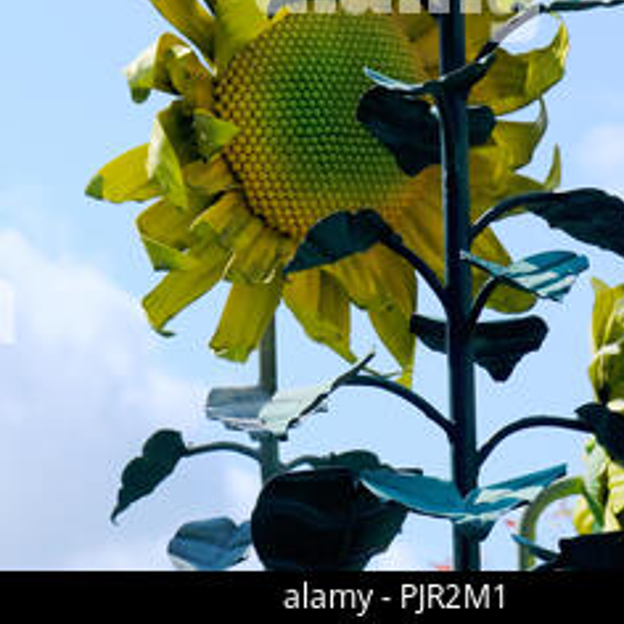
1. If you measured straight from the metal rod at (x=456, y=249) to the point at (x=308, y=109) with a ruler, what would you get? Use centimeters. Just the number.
40.8
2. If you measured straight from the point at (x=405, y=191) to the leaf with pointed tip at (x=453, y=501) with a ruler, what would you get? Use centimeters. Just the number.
66.0
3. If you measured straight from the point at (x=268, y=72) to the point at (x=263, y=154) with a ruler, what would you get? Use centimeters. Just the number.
12.0
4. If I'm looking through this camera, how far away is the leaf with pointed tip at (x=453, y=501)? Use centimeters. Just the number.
360.8
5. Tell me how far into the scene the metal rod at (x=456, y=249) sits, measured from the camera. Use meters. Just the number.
3.802
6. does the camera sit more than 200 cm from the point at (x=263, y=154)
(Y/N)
Y.
